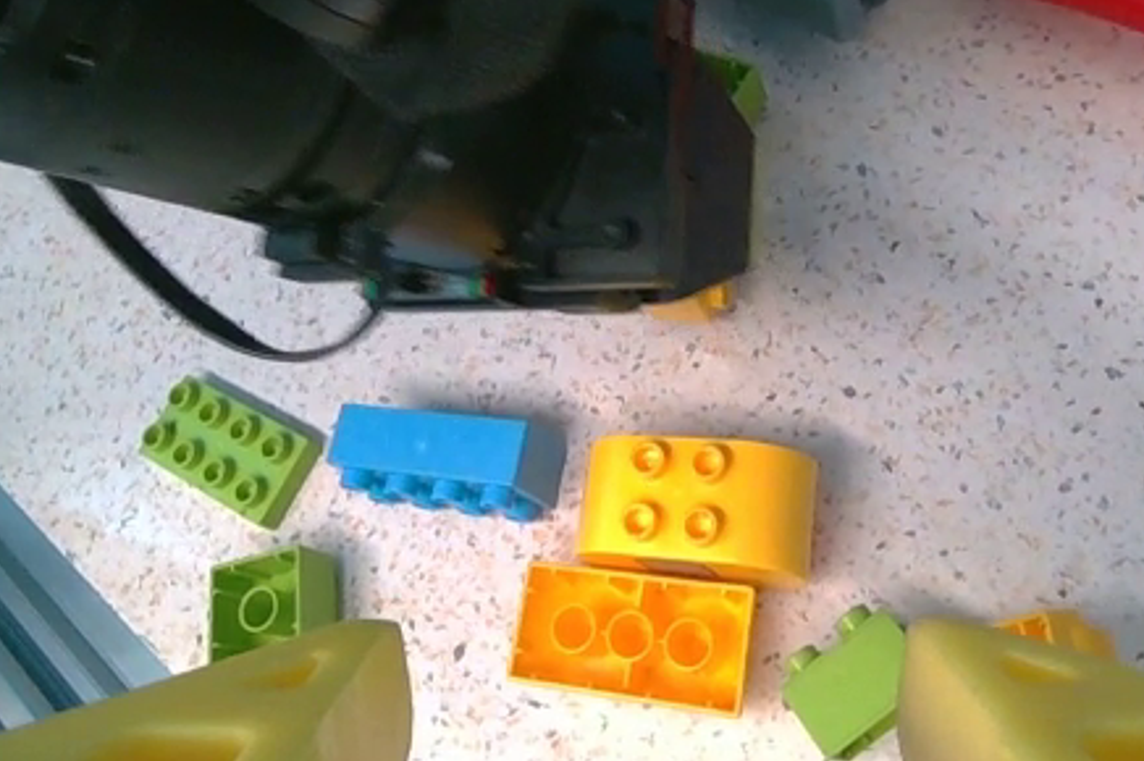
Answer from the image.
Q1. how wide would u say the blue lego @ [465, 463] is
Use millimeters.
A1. 27 mm

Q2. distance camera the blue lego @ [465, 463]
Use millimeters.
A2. 291 mm

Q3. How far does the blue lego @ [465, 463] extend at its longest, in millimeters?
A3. 69 mm

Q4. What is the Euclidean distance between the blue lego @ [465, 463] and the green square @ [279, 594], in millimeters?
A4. 74 mm

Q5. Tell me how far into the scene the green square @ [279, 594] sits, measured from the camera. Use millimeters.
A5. 306 mm

